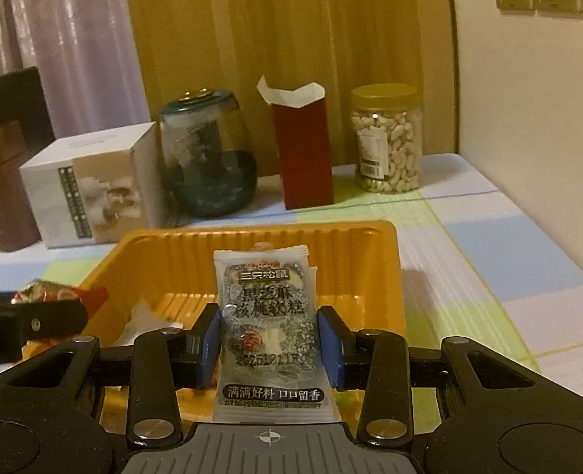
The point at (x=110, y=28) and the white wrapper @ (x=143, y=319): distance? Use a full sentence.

From the point at (x=110, y=28) to the white wrapper @ (x=143, y=319) it is 138.5 centimeters.

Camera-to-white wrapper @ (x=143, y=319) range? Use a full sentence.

The camera sees the white wrapper @ (x=143, y=319) at a depth of 33.2 centimeters.

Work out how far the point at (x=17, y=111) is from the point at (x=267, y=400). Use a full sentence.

Between the point at (x=17, y=111) and the point at (x=267, y=400), the distance is 98.6 centimeters.

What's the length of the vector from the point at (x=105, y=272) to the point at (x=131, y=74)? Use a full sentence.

Between the point at (x=105, y=272) and the point at (x=131, y=74), the distance is 127.7 centimeters.

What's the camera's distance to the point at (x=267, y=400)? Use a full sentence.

The range from the camera to the point at (x=267, y=400) is 11.8 centimeters.

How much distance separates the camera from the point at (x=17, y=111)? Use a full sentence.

As far as I can tell, the point at (x=17, y=111) is 76.3 centimeters from the camera.

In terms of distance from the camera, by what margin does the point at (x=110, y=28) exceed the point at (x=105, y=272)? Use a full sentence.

Compared with the point at (x=105, y=272), the point at (x=110, y=28) is farther from the lens by 90.6 centimeters.

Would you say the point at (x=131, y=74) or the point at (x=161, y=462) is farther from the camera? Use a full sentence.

Of the point at (x=131, y=74) and the point at (x=161, y=462), the one farther from the camera is the point at (x=131, y=74).

